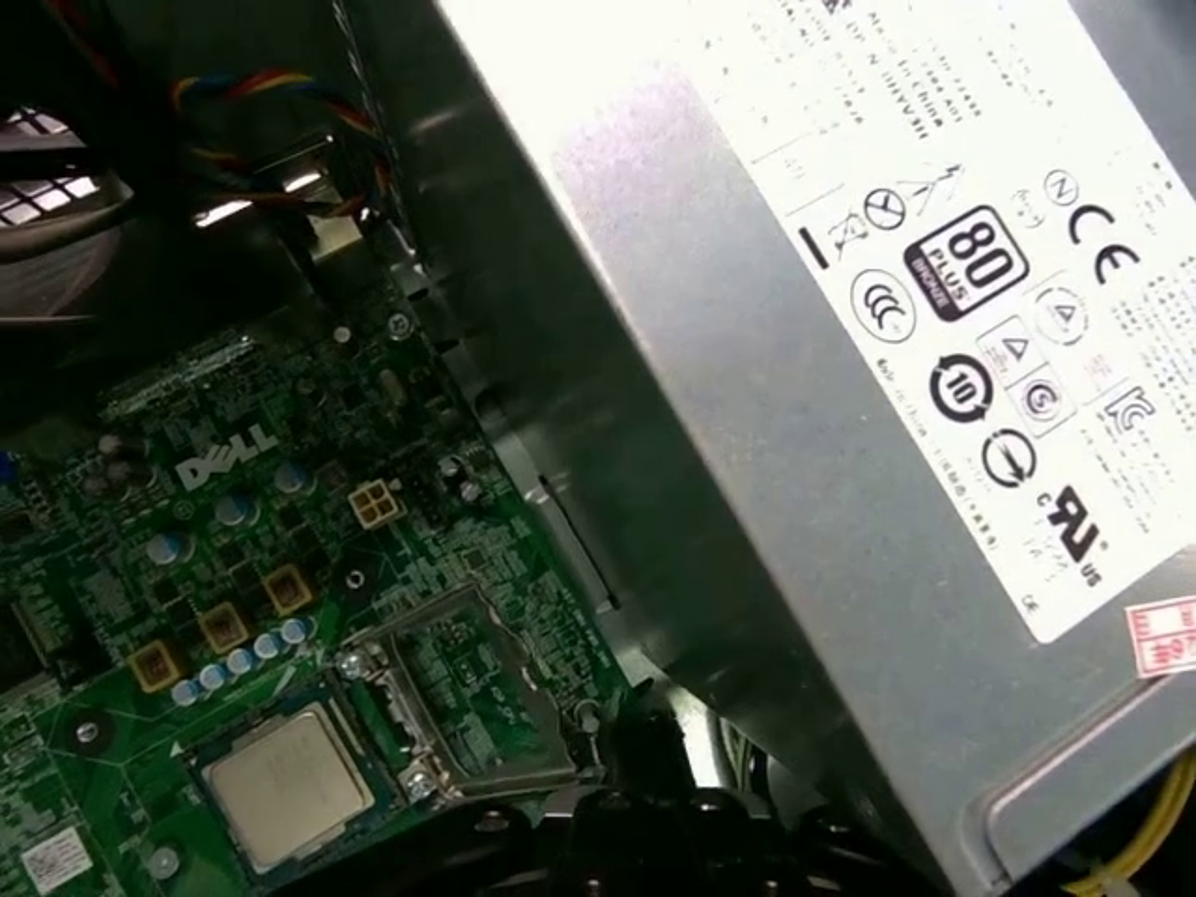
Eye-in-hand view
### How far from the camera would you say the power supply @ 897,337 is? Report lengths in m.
Its depth is about 0.072 m.

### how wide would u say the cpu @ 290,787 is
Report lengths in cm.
Probably around 3.3 cm.

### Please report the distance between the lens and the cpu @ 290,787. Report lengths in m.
Close to 0.185 m.

